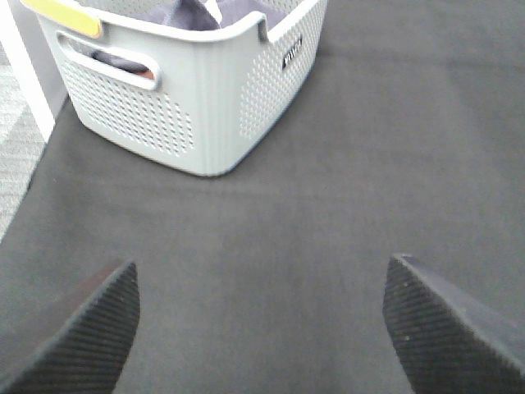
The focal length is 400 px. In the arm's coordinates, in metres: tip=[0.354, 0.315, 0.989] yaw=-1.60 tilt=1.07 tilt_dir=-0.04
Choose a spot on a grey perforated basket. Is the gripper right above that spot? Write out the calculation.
Grey perforated basket: at (225, 82)
Going straight down, the gripper lands: below the image
Offset right in the image ≈ -0.029 m
Offset up in the image ≈ 0.268 m
Image right, in the arm's axes = (cos(yaw), sin(yaw)) = (cos(-1.60), sin(-1.60)) = (-0.029, -1.000)
Image up, in the arm's axes = (-sin(yaw), cos(yaw)) = (1.000, -0.029)
Move = offset right × image right + offset up × image up = -0.029 × (-0.029, -1.000) + 0.268 × (1.000, -0.029) = (0.269, 0.021) m
Goal = tip + move = (0.354, 0.315) + (0.269, 0.021) = (0.623, 0.336) m
Distance to move = √(0.269² + 0.021²) = 0.270 m
Lined up (within 0.02 m)? 0.270 ≥ 0.02, so no
